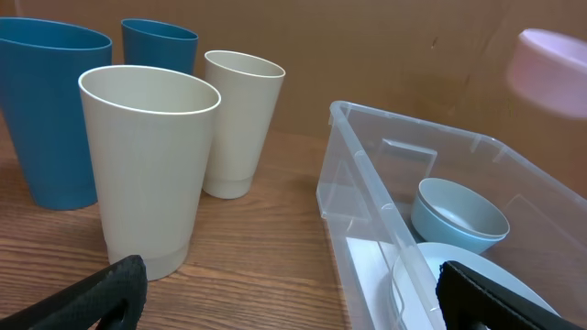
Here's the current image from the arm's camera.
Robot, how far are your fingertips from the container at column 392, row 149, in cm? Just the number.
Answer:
37.6
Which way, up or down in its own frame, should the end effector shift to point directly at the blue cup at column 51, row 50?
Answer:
up
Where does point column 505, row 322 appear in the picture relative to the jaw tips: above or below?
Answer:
below
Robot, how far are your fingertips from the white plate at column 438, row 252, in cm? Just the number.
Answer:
29.7
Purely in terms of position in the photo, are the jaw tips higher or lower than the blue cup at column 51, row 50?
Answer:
lower
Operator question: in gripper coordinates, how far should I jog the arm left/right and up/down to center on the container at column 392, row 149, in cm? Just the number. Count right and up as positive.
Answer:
(14.3, -9.9)
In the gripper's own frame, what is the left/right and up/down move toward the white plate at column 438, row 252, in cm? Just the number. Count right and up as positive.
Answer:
(16.3, -16.3)
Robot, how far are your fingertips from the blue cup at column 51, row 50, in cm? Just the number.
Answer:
25.2
